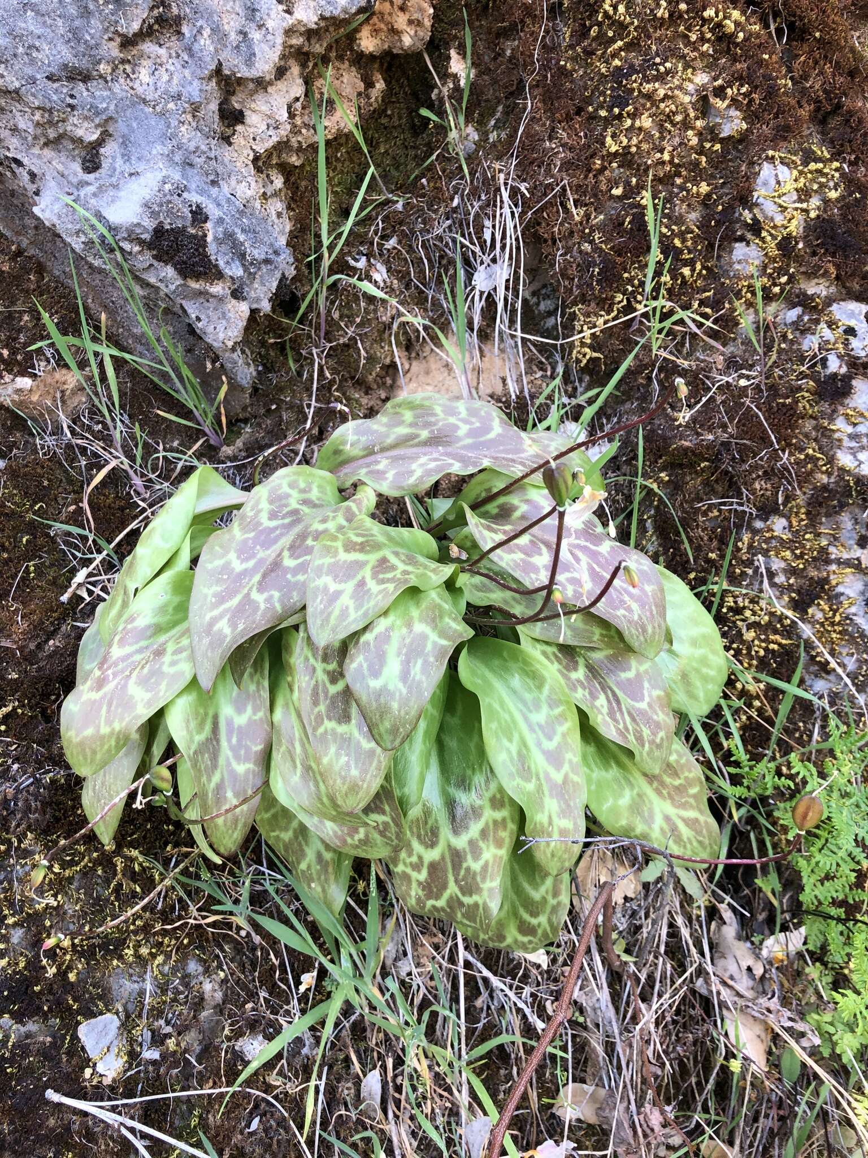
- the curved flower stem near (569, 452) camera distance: 38.7 cm
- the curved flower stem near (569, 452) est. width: 0.3 cm
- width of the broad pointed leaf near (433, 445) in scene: 4.5 cm
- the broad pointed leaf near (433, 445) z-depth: 47.7 cm
